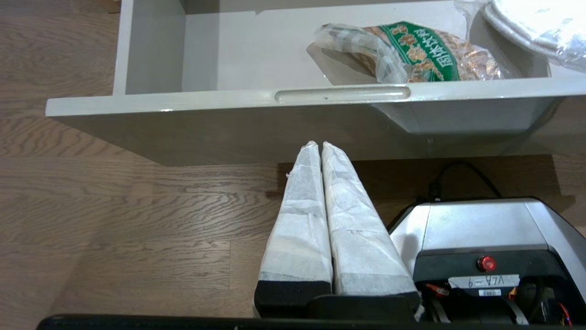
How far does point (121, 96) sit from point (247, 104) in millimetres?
121

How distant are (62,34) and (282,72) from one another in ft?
3.200

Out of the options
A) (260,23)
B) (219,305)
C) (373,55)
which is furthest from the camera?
(219,305)

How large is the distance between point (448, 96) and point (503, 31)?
275mm

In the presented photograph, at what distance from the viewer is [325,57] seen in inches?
19.72

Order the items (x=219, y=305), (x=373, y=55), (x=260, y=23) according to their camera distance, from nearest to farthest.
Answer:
(x=373, y=55)
(x=260, y=23)
(x=219, y=305)

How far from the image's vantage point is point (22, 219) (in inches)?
34.76

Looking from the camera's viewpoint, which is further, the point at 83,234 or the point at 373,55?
the point at 83,234

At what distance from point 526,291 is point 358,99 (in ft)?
2.025

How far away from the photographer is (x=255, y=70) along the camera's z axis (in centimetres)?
50.5

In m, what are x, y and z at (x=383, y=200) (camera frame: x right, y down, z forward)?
(0.249, 0.085, 0.837)

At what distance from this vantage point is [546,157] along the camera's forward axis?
84.4 cm

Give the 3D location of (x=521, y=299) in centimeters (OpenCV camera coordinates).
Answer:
(46.5, 26.6, 60.8)

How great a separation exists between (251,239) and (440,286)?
481 millimetres

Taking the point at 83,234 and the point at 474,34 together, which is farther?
the point at 83,234

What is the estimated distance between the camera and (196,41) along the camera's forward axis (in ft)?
1.703

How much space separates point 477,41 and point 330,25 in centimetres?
25.0

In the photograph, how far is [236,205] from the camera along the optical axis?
33.79 inches

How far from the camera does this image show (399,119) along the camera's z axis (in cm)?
30.0

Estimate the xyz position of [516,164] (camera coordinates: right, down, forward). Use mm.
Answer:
(632, -15, 843)

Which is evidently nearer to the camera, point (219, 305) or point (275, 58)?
point (275, 58)

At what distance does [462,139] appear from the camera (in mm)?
366

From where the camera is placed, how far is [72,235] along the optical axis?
0.863 meters
